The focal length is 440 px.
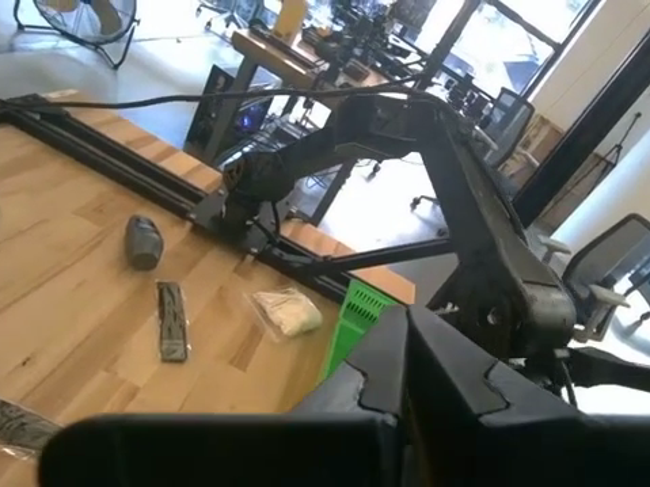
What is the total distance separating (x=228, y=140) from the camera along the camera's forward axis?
7.075 ft

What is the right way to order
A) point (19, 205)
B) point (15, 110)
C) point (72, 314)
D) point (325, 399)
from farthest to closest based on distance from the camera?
point (15, 110)
point (19, 205)
point (72, 314)
point (325, 399)

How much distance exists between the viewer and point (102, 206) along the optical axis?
664 mm

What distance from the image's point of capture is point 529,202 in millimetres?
592

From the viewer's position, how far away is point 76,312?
512 millimetres

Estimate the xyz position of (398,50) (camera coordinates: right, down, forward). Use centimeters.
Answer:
(46.2, -120.7, 272.4)

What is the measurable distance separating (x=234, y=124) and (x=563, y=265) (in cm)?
227.1

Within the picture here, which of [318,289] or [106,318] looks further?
[318,289]

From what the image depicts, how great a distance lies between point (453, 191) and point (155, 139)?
698 millimetres

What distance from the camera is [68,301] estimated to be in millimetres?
519

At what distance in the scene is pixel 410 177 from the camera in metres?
3.804

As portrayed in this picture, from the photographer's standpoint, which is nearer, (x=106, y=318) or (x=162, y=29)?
(x=106, y=318)

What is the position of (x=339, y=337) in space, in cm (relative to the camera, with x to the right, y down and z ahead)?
(2.3, 13.4, 63.0)

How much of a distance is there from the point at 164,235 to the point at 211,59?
3.912 meters

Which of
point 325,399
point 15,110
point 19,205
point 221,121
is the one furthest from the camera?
point 221,121

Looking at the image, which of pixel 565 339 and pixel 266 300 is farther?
pixel 266 300

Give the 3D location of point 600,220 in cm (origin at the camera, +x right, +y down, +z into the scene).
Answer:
(277.9, -23.5, 415.8)

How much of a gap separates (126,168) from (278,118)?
2408 mm

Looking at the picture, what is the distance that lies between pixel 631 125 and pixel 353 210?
11.310 feet

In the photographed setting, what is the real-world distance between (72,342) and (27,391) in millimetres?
65

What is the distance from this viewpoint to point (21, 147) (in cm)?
68.3

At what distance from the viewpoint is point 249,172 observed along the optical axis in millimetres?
669

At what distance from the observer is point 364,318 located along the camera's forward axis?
28.11 inches
